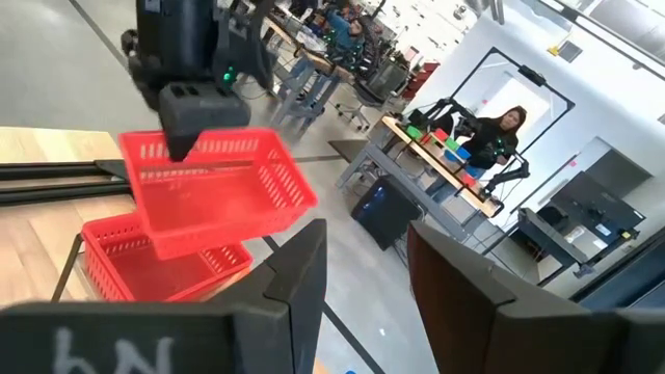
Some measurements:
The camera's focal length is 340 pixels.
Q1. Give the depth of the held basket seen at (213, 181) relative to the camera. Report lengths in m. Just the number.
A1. 0.36

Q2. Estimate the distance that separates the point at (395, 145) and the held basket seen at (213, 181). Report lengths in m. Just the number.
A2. 3.33

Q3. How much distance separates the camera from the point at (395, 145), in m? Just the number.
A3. 3.55

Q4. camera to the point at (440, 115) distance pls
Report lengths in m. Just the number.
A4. 3.73

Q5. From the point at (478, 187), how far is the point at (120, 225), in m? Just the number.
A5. 3.35

